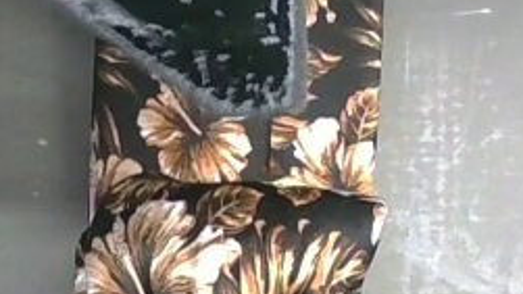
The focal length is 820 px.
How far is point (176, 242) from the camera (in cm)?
11.5
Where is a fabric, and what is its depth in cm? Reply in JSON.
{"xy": [215, 259], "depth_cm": 11.5}
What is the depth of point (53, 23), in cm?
16.3
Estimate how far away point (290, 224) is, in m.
0.118
